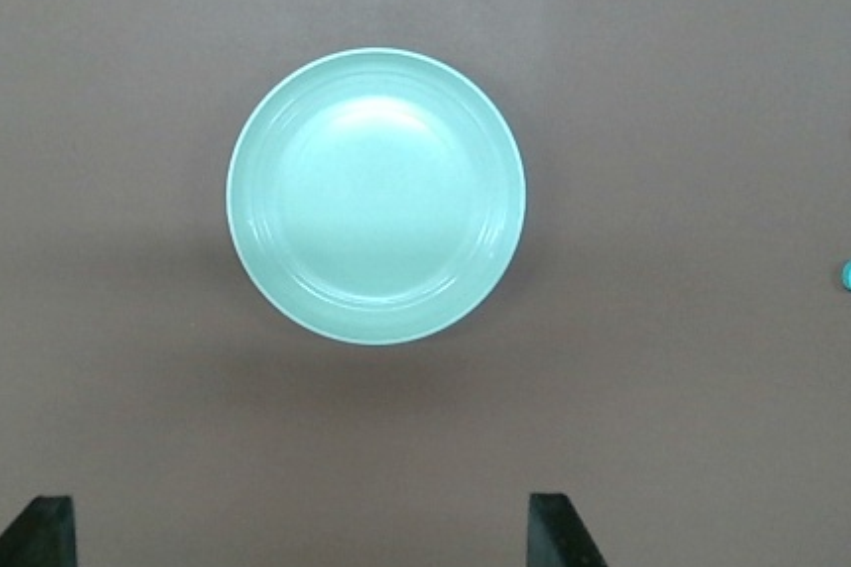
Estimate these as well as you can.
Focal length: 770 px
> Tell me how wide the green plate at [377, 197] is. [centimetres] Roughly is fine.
About 20 centimetres, judging by the image.
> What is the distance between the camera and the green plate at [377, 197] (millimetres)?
Maybe 529 millimetres.
